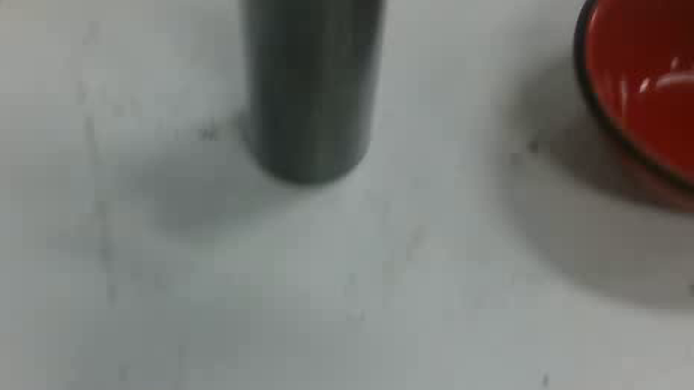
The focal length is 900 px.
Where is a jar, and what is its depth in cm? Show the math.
Location: (315, 42)
Edge pixels: (243, 43), (379, 43)
Apparent span = 379 - 243 = 136 px
Real span ≈ 5.9 cm
Distance = focal length * real span / apparent span = 900 * 5.9 / 136 = 39.0 cm
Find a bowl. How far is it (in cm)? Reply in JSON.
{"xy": [640, 65], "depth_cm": 46.3}
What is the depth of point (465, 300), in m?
0.425
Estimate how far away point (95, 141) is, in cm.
48.3
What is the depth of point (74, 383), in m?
0.424
